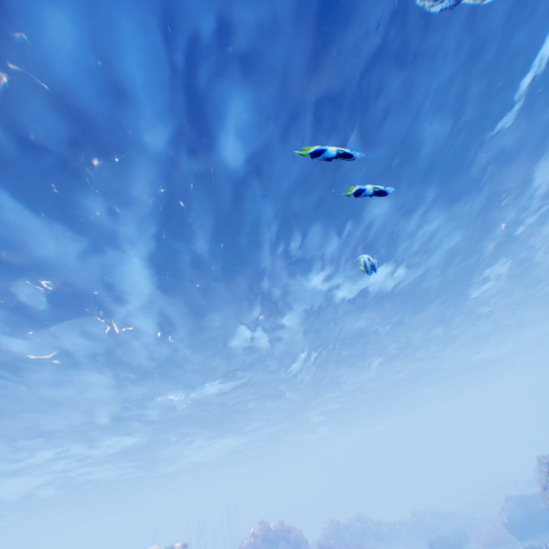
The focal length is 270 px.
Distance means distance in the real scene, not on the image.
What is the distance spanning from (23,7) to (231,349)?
1559cm

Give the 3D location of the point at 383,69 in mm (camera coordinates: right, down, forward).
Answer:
(3076, -5824, 7781)

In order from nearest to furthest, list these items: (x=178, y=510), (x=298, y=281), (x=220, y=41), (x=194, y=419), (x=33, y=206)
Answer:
(x=220, y=41) < (x=33, y=206) < (x=298, y=281) < (x=194, y=419) < (x=178, y=510)

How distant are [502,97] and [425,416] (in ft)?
237

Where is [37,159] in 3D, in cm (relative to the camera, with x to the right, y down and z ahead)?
(-623, -301, 721)

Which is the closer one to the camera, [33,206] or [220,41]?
[220,41]

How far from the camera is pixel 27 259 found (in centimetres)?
919

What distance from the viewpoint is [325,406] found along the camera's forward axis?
33344mm

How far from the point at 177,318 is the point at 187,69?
10.3m

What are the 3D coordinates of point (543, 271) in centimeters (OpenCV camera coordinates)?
(2057, -23, 2100)

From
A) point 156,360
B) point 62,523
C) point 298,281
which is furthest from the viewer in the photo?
point 62,523

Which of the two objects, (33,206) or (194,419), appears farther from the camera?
(194,419)

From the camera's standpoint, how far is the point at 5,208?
785 centimetres

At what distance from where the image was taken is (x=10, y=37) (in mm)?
5559

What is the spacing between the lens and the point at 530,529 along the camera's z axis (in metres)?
16.0

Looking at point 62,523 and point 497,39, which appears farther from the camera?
point 62,523

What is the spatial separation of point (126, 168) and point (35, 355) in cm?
1085

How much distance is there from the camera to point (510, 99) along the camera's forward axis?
375 inches

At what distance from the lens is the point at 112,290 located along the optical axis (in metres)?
11.1

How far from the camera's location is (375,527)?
22.1 meters

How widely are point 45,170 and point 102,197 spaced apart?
1413 millimetres

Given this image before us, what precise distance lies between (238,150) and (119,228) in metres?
4.77

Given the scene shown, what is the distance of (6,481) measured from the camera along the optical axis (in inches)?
935
